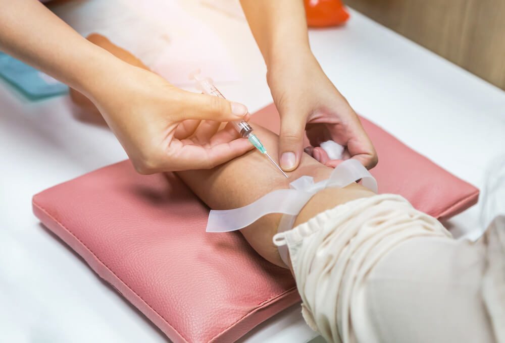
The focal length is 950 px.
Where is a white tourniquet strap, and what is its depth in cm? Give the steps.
Position in the image: (289, 198)
Endpoints: (207, 229), (366, 170)
Apparent size = sqrt((366 - 207)^2 + (229 - 170)^2) = 170 px
True size ≈ 14.8 cm
Distance = focal length * true size / apparent size = 950 * 14.8 / 170 = 82.7 cm
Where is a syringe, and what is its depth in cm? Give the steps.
Position in the image: (237, 123)
Endpoints: (193, 72), (287, 177)
Apparent size = sqrt((287 - 193)^2 + (177 - 72)^2) = 141 px
True size ≈ 13.4 cm
Distance = focal length * true size / apparent size = 950 * 13.4 / 141 = 90.3 cm
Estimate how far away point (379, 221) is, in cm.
73.6
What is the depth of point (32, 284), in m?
0.889
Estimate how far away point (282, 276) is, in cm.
86.3
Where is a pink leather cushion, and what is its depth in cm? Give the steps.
Position in the image: (404, 171)
Endpoints: (263, 108), (475, 203)
Apparent size = sqrt((475 - 263)^2 + (203 - 108)^2) = 232 px
True size ≈ 23.4 cm
Distance = focal length * true size / apparent size = 950 * 23.4 / 232 = 95.8 cm
